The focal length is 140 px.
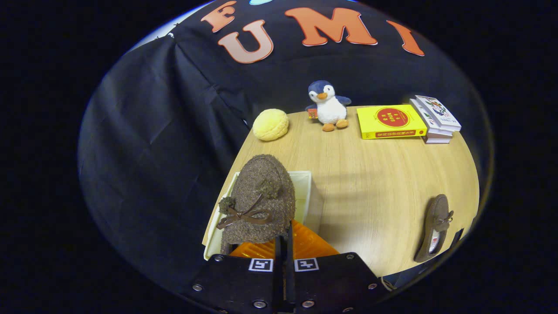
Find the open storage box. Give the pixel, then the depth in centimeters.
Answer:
(305, 192), 24.2 centimeters

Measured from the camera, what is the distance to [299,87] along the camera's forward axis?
0.67 meters

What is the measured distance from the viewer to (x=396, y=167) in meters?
0.34

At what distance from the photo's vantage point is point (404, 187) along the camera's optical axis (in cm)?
29.6

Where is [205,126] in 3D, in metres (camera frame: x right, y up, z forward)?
(-0.536, 0.284, 0.851)

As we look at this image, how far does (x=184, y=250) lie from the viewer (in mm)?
506

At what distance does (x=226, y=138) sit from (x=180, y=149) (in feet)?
1.24

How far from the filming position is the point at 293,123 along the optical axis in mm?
657

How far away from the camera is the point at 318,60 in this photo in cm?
49.2

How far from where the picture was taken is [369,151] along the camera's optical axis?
417 mm

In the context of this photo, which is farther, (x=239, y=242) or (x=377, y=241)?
(x=377, y=241)

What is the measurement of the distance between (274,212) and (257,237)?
30 millimetres

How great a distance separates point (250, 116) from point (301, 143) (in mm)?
604

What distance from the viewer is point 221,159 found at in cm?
100.5

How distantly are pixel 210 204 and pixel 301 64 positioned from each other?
1.08m

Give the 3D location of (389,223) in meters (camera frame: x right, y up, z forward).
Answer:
(0.274, -0.180, 0.259)

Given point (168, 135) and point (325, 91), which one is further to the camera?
point (168, 135)

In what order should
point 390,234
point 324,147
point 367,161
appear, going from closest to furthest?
point 390,234, point 367,161, point 324,147
